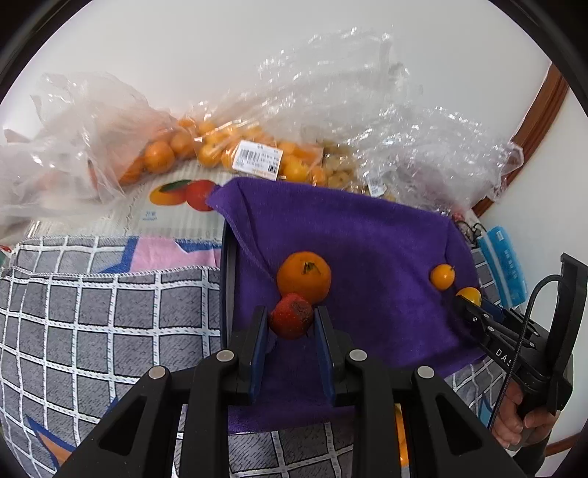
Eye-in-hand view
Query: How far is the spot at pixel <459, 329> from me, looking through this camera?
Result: 21.7 cm.
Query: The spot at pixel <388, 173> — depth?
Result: 25.7 cm.
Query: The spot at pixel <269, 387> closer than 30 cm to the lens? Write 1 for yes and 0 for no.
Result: 1
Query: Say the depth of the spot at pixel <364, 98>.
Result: 23.0 cm.
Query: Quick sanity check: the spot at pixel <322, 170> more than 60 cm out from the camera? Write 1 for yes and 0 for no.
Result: 0
